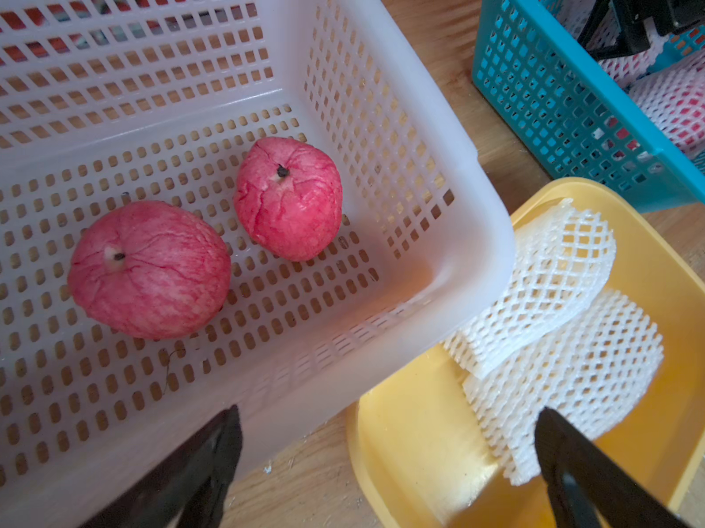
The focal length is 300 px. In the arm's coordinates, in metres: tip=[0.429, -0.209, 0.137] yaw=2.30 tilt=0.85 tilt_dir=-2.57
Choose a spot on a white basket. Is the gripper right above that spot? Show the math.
White basket: at (487, 220)
Where the gripper would land: (359, 400)
Gap right in the picture ~ 0.052 m
Gap up in the picture ~ 0.079 m
Picture right, in the arm's axes = (cos(yaw), sin(yaw)) = (cos(2.30), sin(2.30)) = (-0.666, 0.746)
Picture up, in the arm's axes = (-sin(yaw), cos(yaw)) = (-0.746, -0.666)
Move = gap right * picture right + gap up * picture up = 0.052 * (-0.666, 0.746) + 0.079 * (-0.746, -0.666) = (-0.094, -0.014) m
Target = tip + move = (0.429, -0.209) + (-0.094, -0.014) = (0.335, -0.223) m
Length of the move = sqrt((-0.094)**2 + (-0.014)**2) = 0.095 m
Lined up (within 0.02 m)? 0.095 >= 0.02, so no
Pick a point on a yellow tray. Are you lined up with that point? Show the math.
Yellow tray: at (675, 284)
Where the gripper would land: (359, 400)
Gap right in the picture ~ 0.221 m
Gap up in the picture ~ 0.070 m
Picture right, in the arm's axes = (cos(yaw), sin(yaw)) = (cos(2.30), sin(2.30)) = (-0.666, 0.746)
Picture up, in the arm's axes = (-sin(yaw), cos(yaw)) = (-0.746, -0.666)
Move = gap right * picture right + gap up * picture up = 0.221 * (-0.666, 0.746) + 0.070 * (-0.746, -0.666) = (-0.199, 0.118) m
Target = tip + move = (0.429, -0.209) + (-0.199, 0.118) = (0.230, -0.091) m
Length of the move = sqrt((-0.199)**2 + 0.118**2) = 0.231 m
Lined up (within 0.02 m)? 0.231 >= 0.02, so no
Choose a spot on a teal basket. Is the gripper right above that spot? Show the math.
Teal basket: at (556, 101)
Where the gripper would land: (359, 400)
Gap right in the picture ~ 0.146 m
Gap up in the picture ~ 0.204 m
Picture right, in the arm's axes = (cos(yaw), sin(yaw)) = (cos(2.30), sin(2.30)) = (-0.666, 0.746)
Picture up, in the arm's axes = (-sin(yaw), cos(yaw)) = (-0.746, -0.666)
Move = gap right * picture right + gap up * picture up = 0.146 * (-0.666, 0.746) + 0.204 * (-0.746, -0.666) = (-0.249, -0.027) m
Target = tip + move = (0.429, -0.209) + (-0.249, -0.027) = (0.180, -0.236) m
Length of the move = sqrt((-0.249)**2 + (-0.027)**2) = 0.250 m
Lined up (within 0.02 m)? 0.250 >= 0.02, so no
